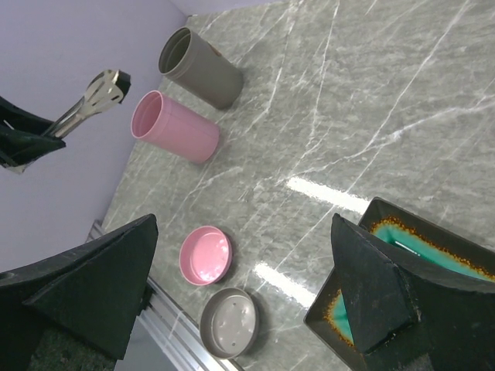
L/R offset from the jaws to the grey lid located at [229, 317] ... 3.7 cm left
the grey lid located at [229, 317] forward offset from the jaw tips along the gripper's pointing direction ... 7.9 cm
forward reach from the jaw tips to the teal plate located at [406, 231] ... 12.0 cm
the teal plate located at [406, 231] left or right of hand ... right
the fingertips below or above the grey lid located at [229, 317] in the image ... above
